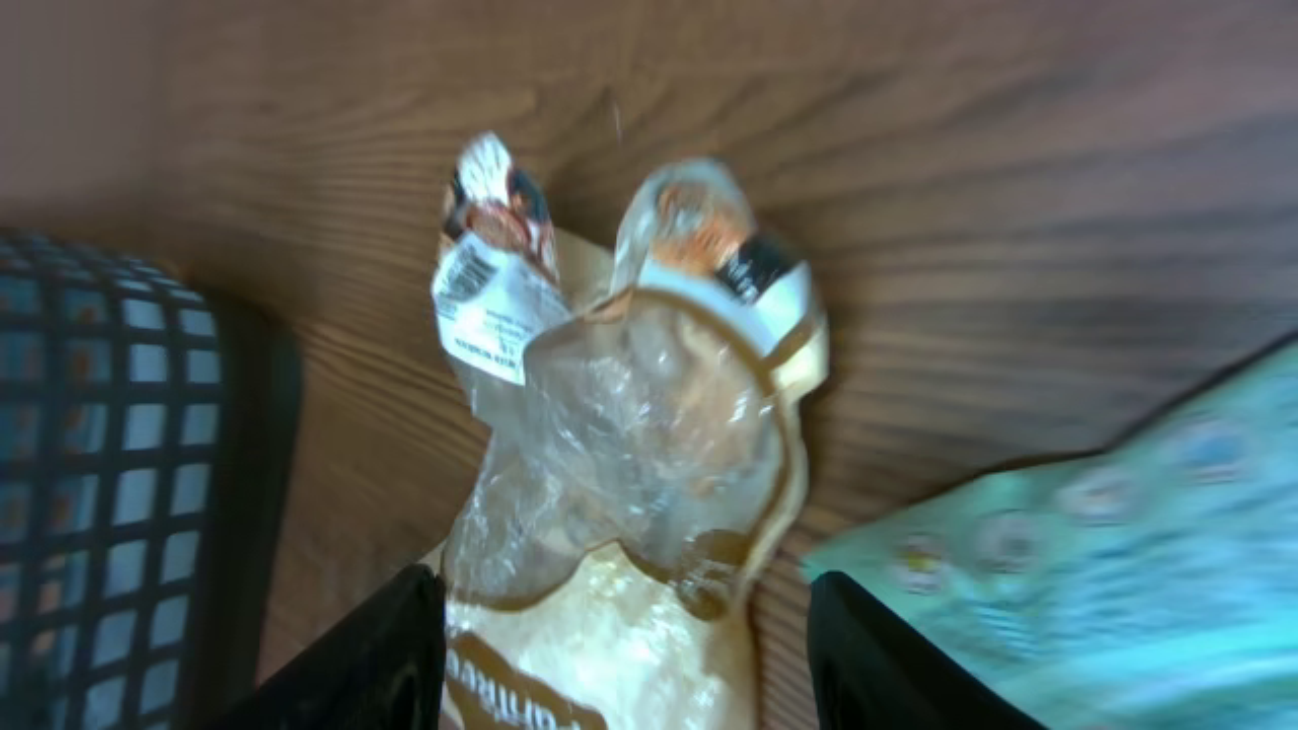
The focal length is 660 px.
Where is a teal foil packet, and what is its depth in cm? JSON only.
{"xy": [1092, 574], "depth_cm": 12.1}
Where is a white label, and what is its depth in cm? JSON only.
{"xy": [497, 305], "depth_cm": 18.5}
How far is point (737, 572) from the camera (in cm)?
17.6
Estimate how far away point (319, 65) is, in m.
0.38
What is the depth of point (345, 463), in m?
0.34
